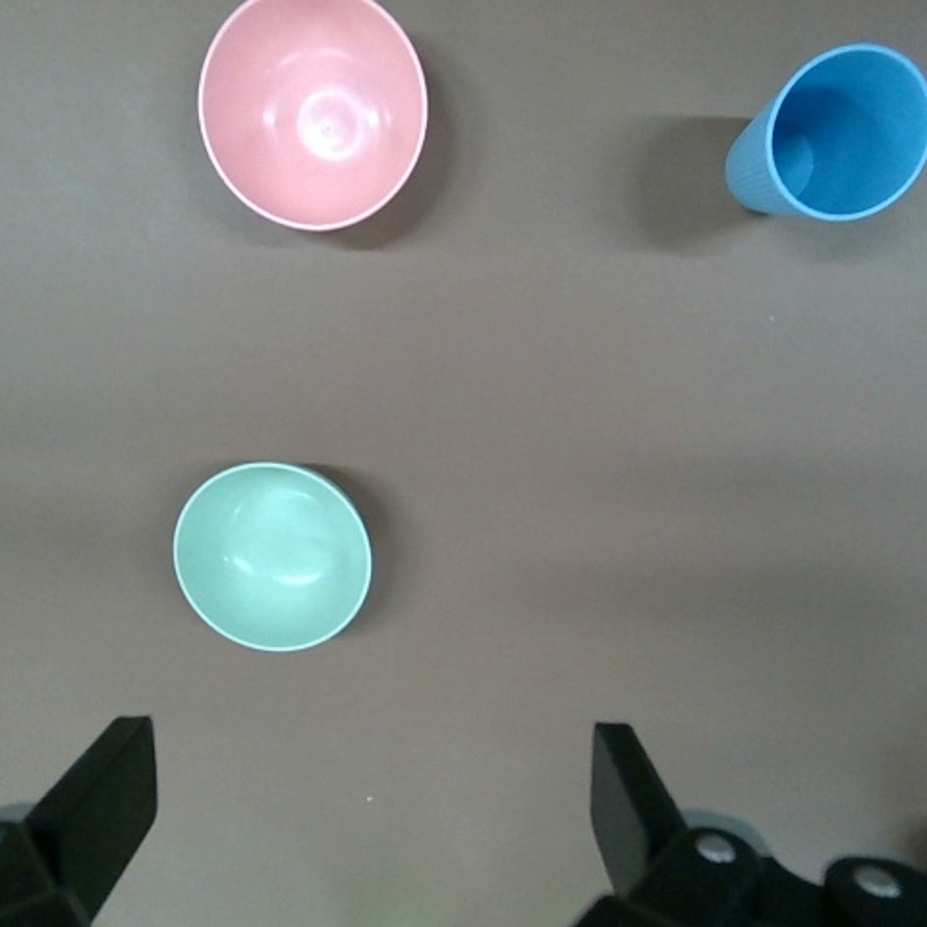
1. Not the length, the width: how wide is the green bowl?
Close to 0.136 meters.
